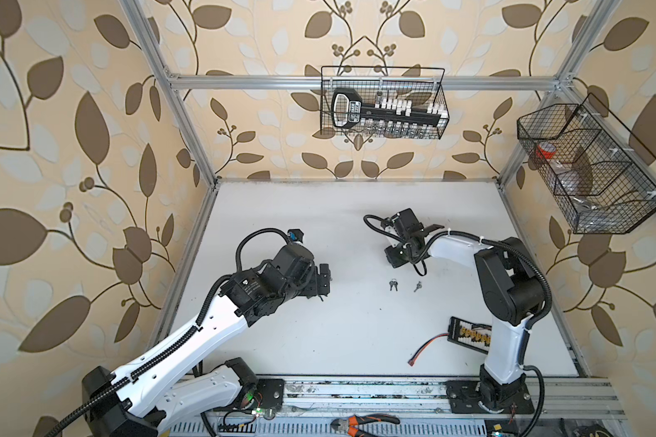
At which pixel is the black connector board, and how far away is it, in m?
(472, 335), 0.828 m
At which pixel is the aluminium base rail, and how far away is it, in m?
(417, 406), 0.741 m
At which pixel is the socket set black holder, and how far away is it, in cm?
(394, 113), 84.6 cm
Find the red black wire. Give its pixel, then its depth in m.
(412, 362), 0.804 m
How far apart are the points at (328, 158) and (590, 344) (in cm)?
99.4
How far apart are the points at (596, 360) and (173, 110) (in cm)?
144.0
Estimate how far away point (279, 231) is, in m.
0.69
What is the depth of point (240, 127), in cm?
109.2
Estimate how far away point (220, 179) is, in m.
1.28
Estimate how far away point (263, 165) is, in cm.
121.1
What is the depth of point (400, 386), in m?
0.77
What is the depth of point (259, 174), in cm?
125.3
